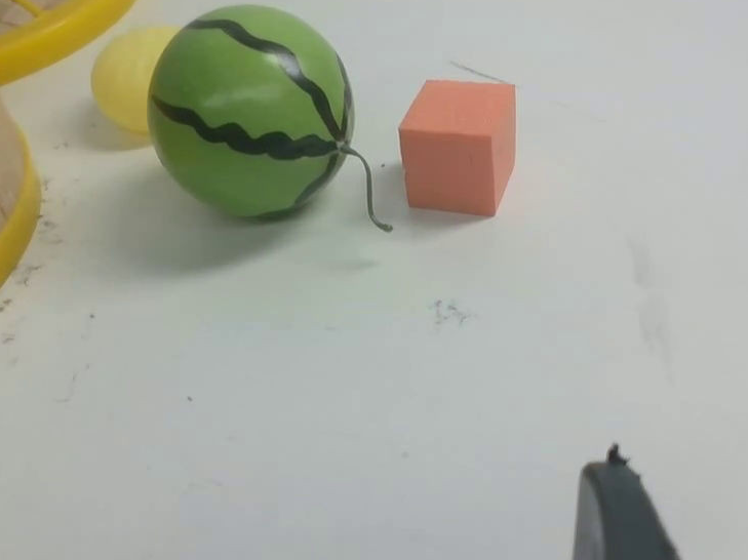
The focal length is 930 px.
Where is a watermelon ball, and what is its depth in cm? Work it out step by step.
Pixel: (251, 103)
Edge pixels: (221, 9), (279, 215)
Size in pixels = sqrt((279 - 221)^2 + (215 - 9)^2) = 214 px
Actual size ≈ 7.6 cm
Depth = focal length * actual size / size in pixels = 930 * 7.6 / 214 = 33.0 cm
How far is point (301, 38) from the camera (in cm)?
33.0
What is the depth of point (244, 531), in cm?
26.2
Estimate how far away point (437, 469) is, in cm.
26.8
